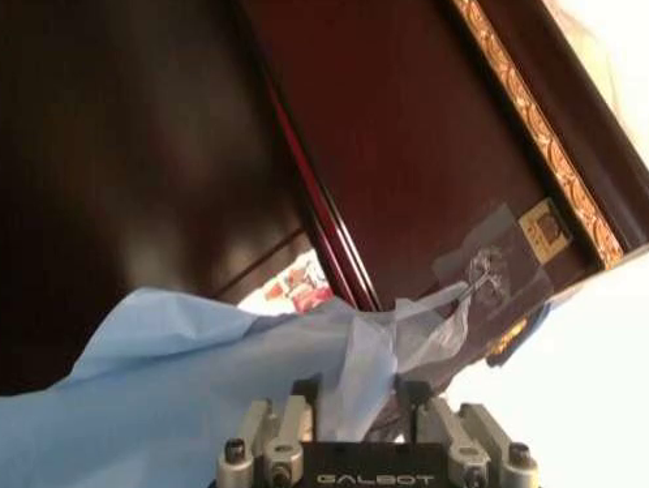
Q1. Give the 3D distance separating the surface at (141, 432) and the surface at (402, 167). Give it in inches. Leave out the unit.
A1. 8

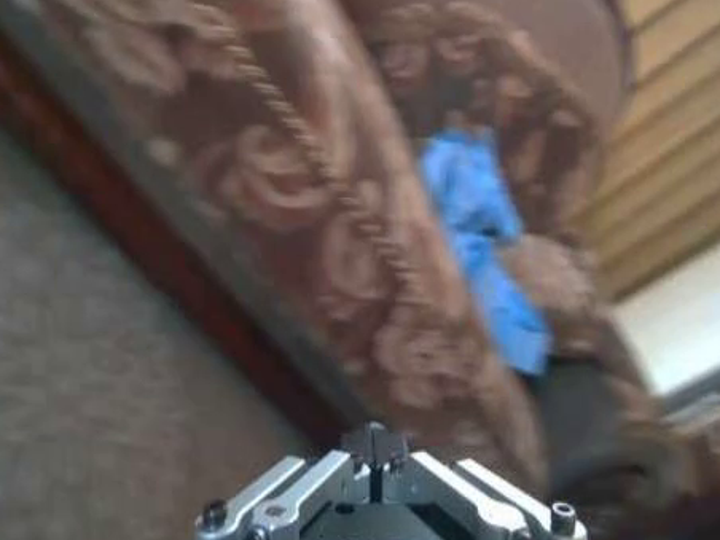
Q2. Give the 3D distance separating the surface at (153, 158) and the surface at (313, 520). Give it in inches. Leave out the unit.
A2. 23

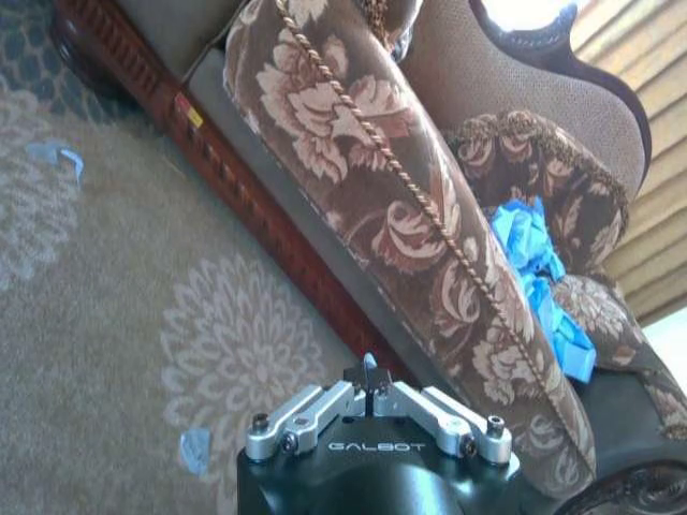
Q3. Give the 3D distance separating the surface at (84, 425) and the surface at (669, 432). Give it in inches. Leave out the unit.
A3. 57

